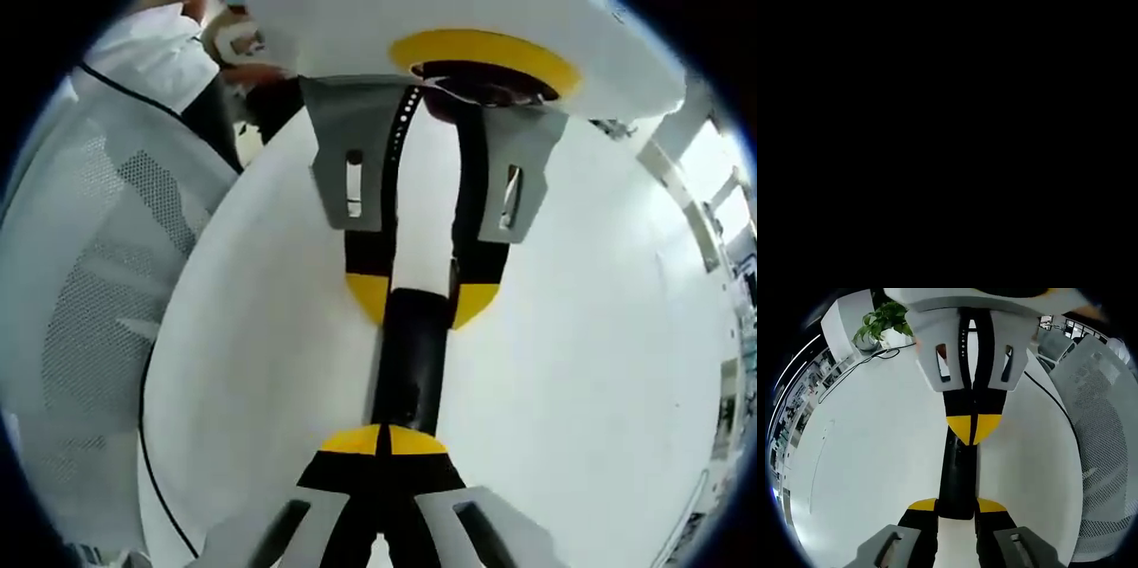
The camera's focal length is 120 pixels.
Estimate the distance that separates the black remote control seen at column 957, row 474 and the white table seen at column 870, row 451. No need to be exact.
Around 0.15 meters
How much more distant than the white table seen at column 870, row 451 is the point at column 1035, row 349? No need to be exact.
Around 0.85 meters
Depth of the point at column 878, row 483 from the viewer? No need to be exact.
Around 0.14 meters
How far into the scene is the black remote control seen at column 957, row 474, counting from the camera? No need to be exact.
Around 0.13 meters
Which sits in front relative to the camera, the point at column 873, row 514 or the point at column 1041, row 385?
The point at column 873, row 514
